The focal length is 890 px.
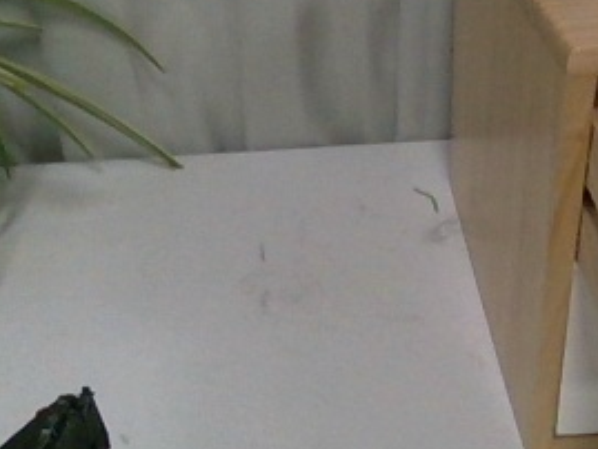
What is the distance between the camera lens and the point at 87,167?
68.8 cm

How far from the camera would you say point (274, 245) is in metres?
0.59

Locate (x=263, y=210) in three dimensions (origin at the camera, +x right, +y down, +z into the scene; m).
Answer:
(-0.024, -0.010, 0.624)

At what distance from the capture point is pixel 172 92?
668 millimetres

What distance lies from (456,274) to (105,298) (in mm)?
216

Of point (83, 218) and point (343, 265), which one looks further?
point (83, 218)

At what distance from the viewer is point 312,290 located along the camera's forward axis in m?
0.55

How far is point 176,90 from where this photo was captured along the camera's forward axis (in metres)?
0.67

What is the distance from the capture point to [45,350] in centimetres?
51.4

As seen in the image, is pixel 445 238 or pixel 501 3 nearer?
pixel 501 3

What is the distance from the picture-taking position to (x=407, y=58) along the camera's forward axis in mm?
645

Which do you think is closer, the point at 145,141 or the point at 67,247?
the point at 67,247

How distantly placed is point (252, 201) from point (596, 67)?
1.173ft

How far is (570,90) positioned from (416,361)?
0.707ft

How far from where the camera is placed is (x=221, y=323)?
1.723 feet

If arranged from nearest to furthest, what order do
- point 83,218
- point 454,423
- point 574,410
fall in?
point 574,410 < point 454,423 < point 83,218

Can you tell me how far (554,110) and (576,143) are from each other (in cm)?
1.5

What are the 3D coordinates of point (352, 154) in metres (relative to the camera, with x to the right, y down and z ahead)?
(0.042, -0.054, 0.683)

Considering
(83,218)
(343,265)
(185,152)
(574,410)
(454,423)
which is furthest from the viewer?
(185,152)

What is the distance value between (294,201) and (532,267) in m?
0.27

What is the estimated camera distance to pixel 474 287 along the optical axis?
535 millimetres

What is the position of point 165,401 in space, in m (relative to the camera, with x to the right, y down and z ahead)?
(-0.069, 0.092, 0.474)

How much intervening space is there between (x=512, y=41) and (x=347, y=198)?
25.1 cm
